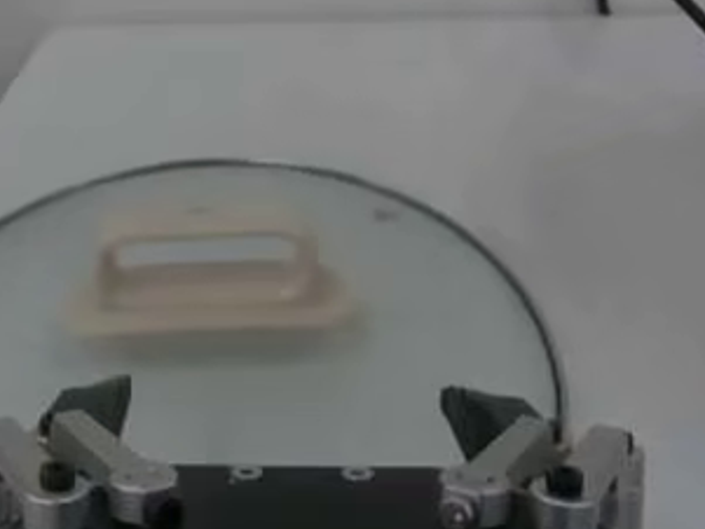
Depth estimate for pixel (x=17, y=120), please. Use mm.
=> 456
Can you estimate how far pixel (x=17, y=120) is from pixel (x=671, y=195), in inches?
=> 15
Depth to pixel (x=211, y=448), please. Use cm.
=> 27
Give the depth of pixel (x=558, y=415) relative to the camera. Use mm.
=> 297
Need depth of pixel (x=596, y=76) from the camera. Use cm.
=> 54
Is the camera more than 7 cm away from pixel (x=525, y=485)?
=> Yes
